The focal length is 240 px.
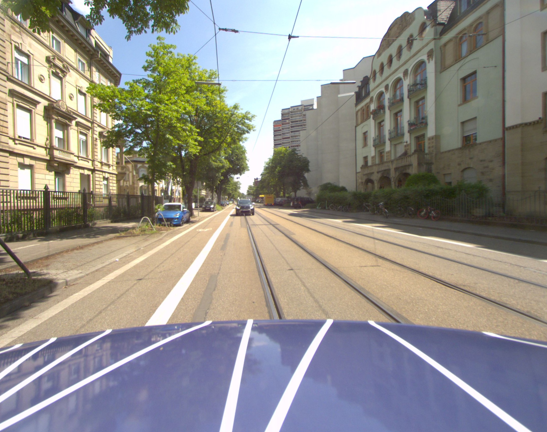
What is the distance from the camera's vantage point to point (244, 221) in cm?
1709

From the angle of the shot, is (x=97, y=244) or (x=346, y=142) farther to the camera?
(x=346, y=142)

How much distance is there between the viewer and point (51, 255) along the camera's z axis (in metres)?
6.68

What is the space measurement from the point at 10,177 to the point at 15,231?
320 inches

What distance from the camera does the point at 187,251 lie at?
773 centimetres

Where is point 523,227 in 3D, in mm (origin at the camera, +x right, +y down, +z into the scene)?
(10010, 413, 10684)

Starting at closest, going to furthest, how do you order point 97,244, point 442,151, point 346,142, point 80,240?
point 97,244 < point 80,240 < point 442,151 < point 346,142

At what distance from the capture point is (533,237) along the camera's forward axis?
9578mm

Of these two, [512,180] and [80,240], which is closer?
[80,240]

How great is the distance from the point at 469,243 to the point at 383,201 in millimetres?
11323

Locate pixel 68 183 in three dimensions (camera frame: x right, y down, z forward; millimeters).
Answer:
(-17317, -2662, 18079)

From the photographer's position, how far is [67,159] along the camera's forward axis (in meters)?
17.3

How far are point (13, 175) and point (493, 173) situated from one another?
32.0m

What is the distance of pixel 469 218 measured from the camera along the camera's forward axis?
1443 centimetres

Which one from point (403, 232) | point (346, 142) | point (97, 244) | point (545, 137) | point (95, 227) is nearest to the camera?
point (97, 244)

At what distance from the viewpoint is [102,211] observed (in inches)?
535

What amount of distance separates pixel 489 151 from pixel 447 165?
3.38 metres

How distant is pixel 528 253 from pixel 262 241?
7845mm

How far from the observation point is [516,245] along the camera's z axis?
8.79m

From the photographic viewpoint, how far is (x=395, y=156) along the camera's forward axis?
1073 inches

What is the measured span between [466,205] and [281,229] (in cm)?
1276

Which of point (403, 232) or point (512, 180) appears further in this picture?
point (512, 180)

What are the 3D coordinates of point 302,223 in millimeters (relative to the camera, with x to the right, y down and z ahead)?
(1725, 472, 15190)
